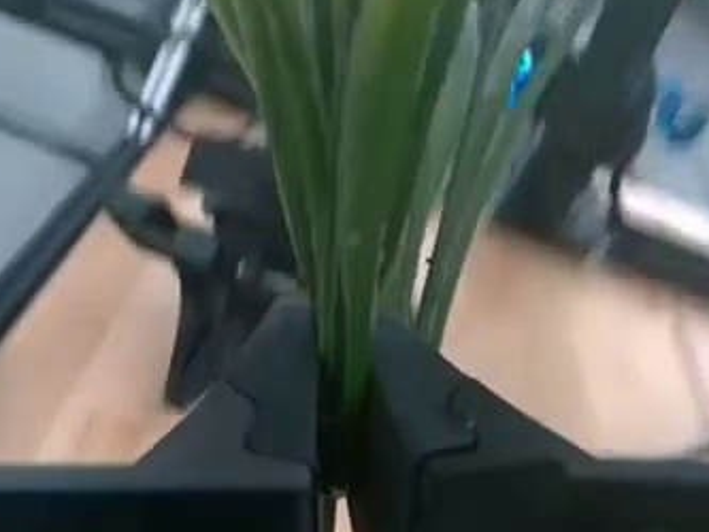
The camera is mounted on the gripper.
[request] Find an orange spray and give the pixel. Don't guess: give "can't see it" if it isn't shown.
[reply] can't see it
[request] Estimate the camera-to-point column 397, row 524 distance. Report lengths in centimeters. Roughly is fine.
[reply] 6 cm
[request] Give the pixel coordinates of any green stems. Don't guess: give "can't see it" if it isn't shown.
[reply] column 345, row 113
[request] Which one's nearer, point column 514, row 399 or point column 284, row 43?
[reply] point column 284, row 43
